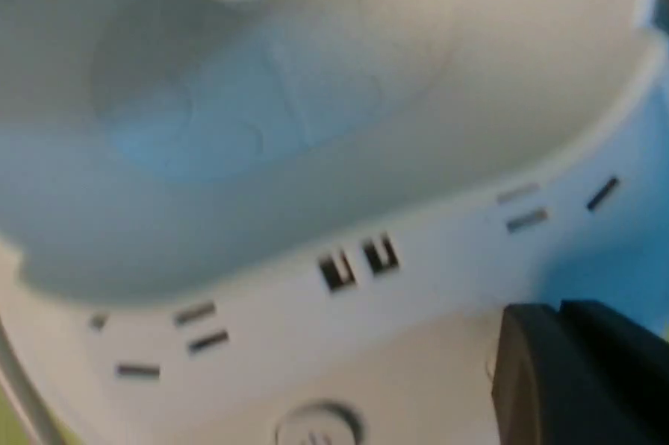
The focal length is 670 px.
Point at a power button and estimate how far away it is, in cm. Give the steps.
Position in the image: (314, 425)
Edges: (279, 425), (352, 425)
Size in pixels = 352 - 279 = 73 px
Physical size ~ 1.4 cm
Distance from the camera = focal length * physical size / size in pixels = 670 * 1.4 / 73 = 12.8 cm
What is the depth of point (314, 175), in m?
0.115
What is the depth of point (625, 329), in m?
0.106
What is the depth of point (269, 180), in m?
0.117
